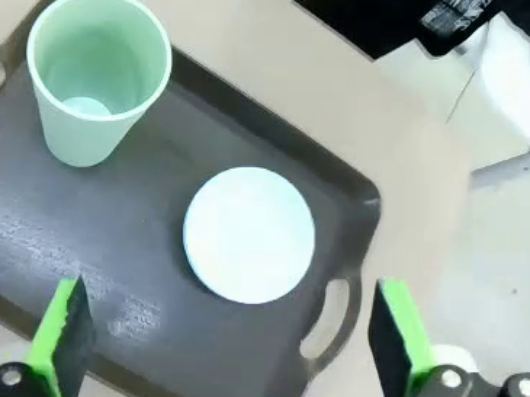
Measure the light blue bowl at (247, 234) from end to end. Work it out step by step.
Physical span ≈ 11.2 cm
Edges: (248, 166), (248, 303)
Apparent span = 303 - 166 = 137 px
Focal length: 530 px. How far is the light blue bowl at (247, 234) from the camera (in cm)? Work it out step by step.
Depth = focal length × physical span / apparent span = 530 × 11.2 / 137 = 43.3 cm
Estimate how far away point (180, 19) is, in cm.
52.0
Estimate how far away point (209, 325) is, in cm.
45.0
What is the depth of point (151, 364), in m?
0.424
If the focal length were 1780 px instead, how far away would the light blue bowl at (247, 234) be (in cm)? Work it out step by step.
Depth = focal length × physical span / apparent span = 1780 × 11.2 / 137 = 145.5 cm
